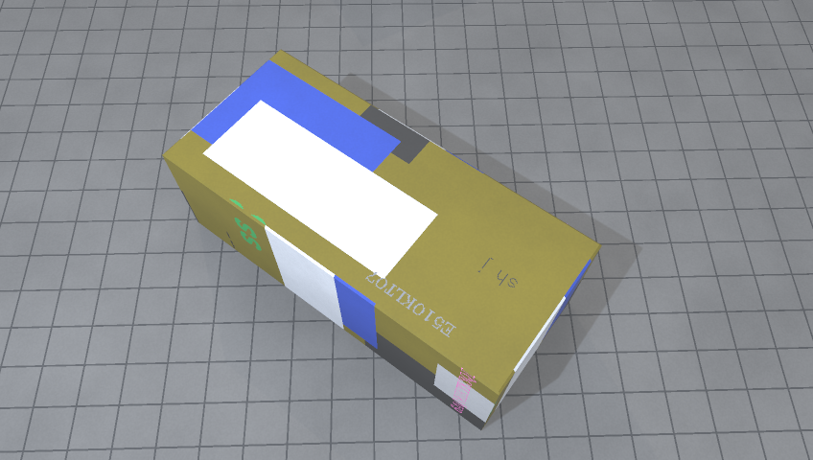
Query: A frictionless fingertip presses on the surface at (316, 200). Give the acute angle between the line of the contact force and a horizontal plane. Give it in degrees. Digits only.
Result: 90
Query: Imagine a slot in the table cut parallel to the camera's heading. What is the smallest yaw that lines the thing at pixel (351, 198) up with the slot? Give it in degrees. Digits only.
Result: 55
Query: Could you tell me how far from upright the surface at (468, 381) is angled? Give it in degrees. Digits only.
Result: 0
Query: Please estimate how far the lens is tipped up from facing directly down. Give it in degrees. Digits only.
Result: 28
